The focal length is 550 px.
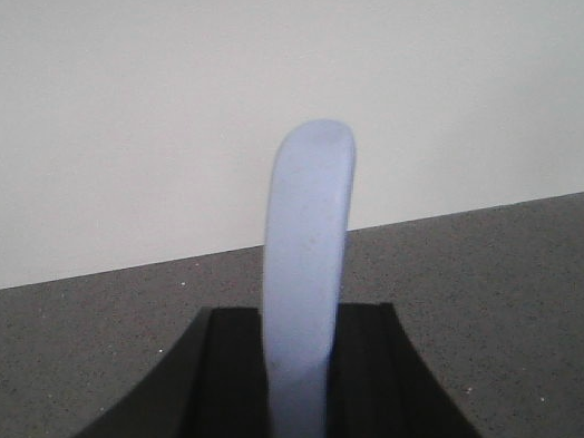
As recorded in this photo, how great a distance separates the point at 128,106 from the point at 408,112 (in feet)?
1.040

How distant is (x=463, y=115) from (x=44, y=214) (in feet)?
1.682

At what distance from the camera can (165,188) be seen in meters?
0.662

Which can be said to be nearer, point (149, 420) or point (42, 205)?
point (149, 420)

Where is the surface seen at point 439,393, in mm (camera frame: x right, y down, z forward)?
(23, 27, 87)

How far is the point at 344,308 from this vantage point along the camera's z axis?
11.0cm

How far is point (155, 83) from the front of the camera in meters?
0.593

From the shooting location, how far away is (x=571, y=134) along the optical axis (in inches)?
26.62

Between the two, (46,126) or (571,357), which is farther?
(46,126)

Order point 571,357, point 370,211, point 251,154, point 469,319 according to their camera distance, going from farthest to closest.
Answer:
point 370,211
point 251,154
point 469,319
point 571,357

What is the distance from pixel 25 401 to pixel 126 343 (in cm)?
10.9

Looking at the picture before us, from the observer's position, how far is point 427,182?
693mm

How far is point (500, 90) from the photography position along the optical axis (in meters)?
0.637

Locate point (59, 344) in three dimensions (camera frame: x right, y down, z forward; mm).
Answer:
(-257, 139, 619)

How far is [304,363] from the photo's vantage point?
9.7cm

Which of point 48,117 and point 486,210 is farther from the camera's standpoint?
point 486,210

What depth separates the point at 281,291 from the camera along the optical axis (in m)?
0.093

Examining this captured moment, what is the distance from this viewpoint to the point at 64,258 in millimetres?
700

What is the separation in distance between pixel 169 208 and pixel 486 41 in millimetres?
414

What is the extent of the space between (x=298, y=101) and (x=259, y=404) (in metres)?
0.559

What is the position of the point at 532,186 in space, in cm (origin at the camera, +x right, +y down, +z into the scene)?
(31.0, -4.2, 71.2)

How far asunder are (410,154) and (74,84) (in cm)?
39.1

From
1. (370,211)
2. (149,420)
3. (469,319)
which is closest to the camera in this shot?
(149,420)
